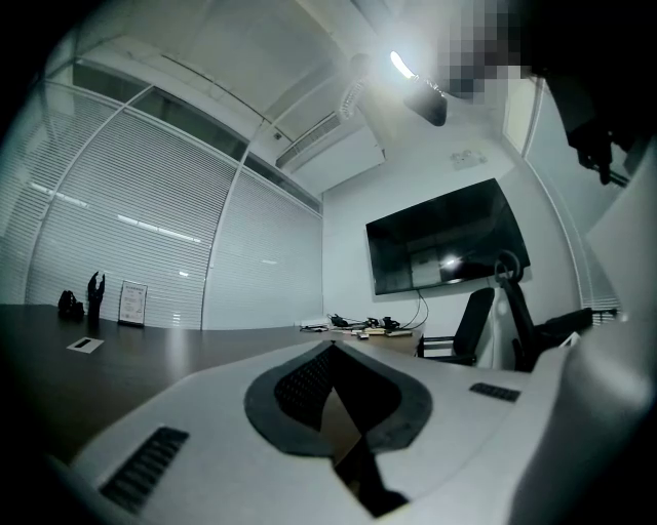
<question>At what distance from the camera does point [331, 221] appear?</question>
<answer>Around 212.2 centimetres</answer>
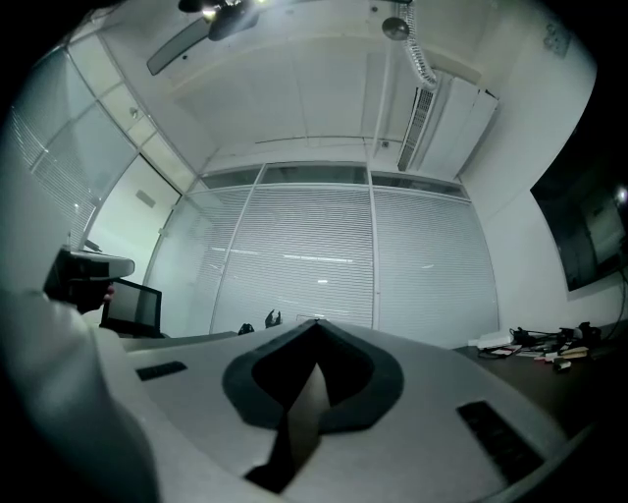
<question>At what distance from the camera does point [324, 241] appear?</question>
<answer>Around 122.7 centimetres</answer>
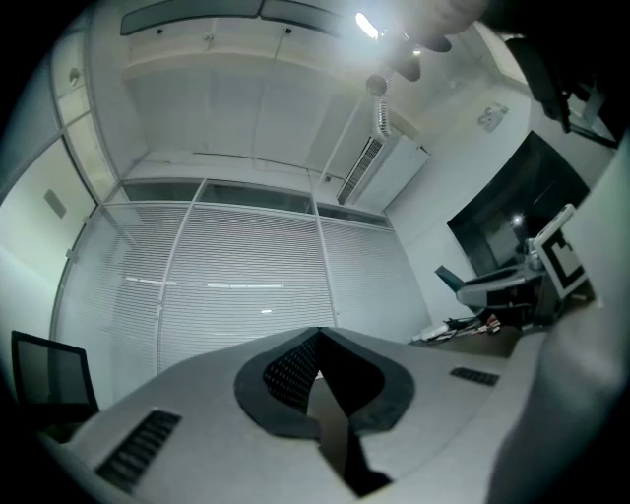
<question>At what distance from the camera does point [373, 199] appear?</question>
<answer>Around 198.1 centimetres</answer>
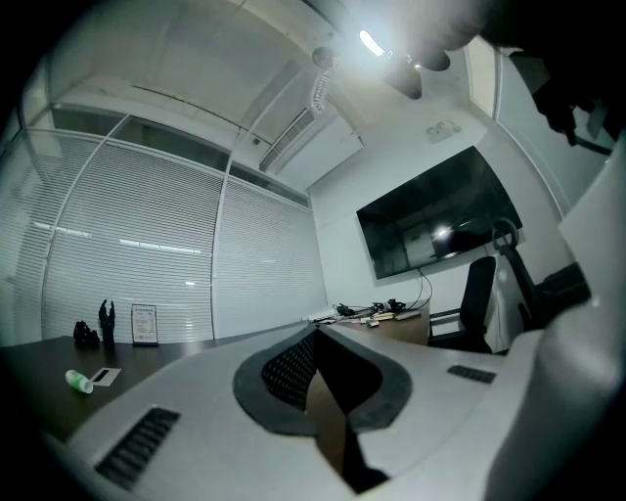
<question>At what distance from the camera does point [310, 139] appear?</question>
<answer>Around 142.8 centimetres</answer>
